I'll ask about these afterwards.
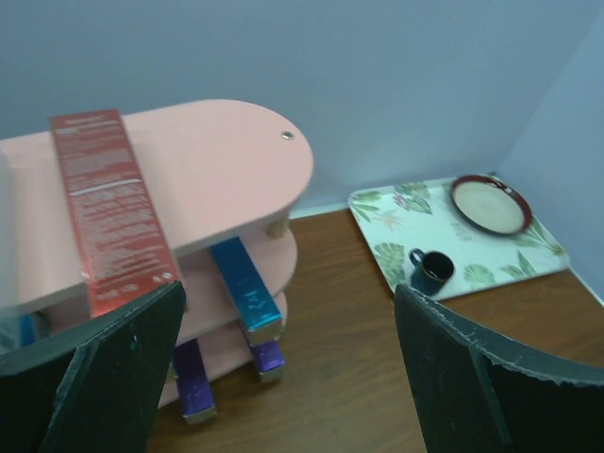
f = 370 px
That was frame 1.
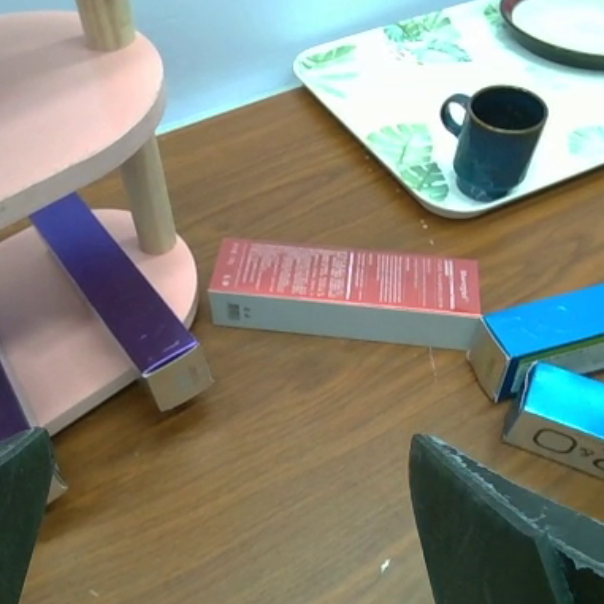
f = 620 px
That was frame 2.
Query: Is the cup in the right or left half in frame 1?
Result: Right
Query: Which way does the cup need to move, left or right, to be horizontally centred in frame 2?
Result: Left
